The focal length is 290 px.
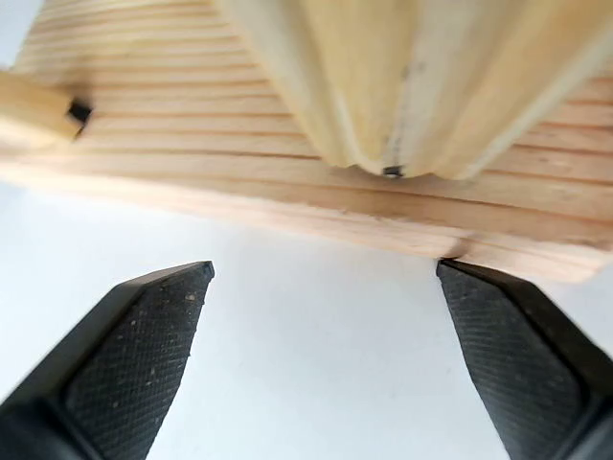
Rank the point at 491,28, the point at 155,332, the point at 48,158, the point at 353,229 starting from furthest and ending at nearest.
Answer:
1. the point at 48,158
2. the point at 353,229
3. the point at 155,332
4. the point at 491,28

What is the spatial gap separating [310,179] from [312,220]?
16 mm

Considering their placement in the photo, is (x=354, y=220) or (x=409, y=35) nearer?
(x=409, y=35)

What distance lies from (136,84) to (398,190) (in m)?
0.127

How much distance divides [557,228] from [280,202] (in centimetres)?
7.4

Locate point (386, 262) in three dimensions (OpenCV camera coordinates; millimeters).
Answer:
(26, 5, 109)

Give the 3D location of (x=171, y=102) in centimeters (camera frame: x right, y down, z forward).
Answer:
(-6.0, -6.1, 12.1)

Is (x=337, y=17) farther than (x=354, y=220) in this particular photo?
No

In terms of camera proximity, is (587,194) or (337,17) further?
(587,194)

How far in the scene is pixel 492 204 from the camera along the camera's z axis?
76 mm

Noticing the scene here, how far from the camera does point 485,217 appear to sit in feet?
0.248

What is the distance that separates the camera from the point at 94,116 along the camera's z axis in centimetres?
13.3

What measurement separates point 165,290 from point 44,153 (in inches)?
4.80

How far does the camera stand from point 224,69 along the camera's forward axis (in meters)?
0.118

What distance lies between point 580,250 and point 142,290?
10.5 centimetres

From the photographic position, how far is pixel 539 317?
60 mm

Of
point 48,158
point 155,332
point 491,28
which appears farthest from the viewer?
point 48,158

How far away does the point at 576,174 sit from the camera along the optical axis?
0.238ft

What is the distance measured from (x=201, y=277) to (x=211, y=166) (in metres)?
0.041

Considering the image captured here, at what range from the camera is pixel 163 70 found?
12.8 centimetres

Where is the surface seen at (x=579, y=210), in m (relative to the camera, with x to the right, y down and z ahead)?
(0.064, -0.009, 0.070)

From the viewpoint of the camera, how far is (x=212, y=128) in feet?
0.362

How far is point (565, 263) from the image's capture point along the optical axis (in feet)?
0.260
